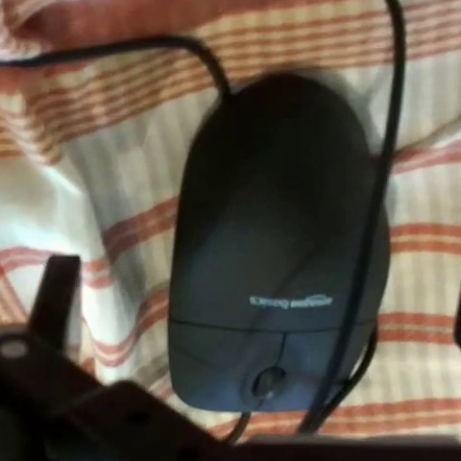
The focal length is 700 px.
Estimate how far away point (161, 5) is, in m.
0.17
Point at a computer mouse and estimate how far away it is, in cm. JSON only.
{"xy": [277, 180], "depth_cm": 17.8}
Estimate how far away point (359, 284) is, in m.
0.19
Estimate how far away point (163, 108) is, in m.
0.19
